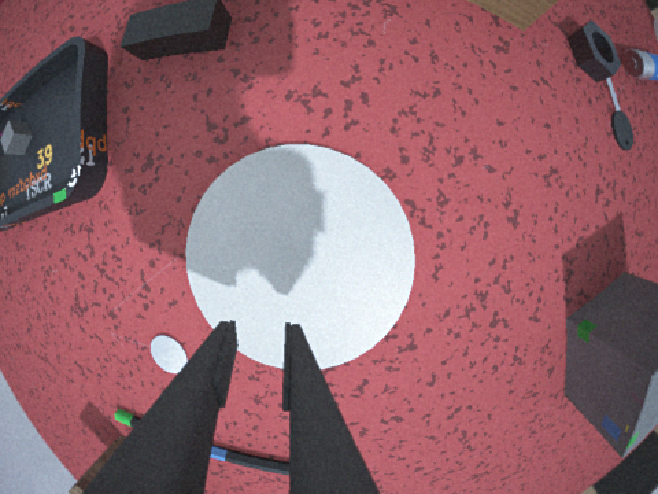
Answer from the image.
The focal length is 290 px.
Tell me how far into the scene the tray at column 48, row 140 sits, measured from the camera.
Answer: ~113 mm
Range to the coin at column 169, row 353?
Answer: ~133 mm
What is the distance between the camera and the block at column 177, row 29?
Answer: ~89 mm
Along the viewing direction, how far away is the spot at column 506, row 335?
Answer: ~130 mm
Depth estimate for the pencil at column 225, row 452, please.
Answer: ~141 mm
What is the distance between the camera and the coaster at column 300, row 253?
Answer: ~121 mm
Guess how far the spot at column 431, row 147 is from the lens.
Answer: ~116 mm
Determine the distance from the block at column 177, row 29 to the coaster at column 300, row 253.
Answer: ~116 mm
